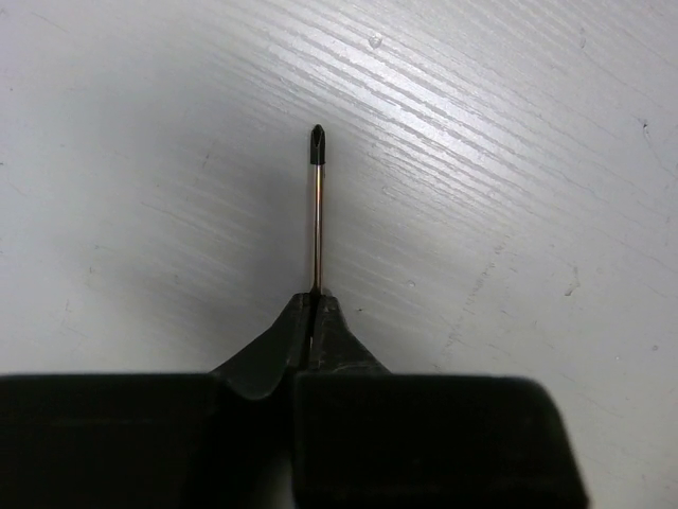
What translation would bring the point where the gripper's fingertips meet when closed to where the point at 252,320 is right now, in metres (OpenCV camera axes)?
(-0.023, 0.006, 0.001)

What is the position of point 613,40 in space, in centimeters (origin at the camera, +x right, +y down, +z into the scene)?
(8.6, -6.6, 12.5)

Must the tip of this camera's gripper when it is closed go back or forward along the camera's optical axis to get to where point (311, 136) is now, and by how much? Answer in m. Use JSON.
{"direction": "back", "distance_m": 0.018}

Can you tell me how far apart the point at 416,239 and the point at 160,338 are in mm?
99

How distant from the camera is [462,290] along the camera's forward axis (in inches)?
5.80

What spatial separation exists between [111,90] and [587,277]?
0.170 meters

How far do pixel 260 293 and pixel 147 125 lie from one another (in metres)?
0.065

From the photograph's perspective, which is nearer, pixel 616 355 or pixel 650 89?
pixel 650 89

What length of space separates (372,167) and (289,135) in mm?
28

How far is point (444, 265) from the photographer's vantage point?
0.145 metres

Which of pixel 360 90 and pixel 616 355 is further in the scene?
pixel 616 355

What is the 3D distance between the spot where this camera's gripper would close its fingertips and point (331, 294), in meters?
0.007

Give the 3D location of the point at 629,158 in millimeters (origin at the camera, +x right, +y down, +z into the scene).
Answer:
(98, -33, 135)

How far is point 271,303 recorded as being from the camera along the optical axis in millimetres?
148

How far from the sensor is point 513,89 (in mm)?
128

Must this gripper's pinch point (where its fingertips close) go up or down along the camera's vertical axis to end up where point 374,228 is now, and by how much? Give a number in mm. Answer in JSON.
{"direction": "up", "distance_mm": 27}

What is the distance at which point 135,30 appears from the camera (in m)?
0.123

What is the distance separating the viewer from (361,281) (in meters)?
0.146

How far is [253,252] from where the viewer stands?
143 millimetres

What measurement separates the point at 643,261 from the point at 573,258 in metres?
0.025

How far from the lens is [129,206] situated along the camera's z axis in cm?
13.8

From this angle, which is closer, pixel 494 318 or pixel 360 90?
pixel 360 90

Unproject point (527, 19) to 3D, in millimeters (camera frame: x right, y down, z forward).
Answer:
(59, -71, 123)

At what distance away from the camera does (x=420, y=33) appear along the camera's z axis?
0.124 m

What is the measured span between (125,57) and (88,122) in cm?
2.4
